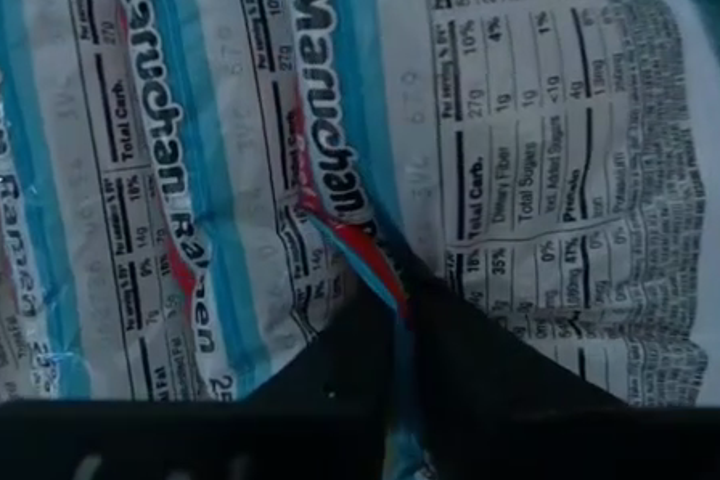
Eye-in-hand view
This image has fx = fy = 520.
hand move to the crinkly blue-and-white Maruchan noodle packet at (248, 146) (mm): 30 to the left, then 35 up, then 6 back
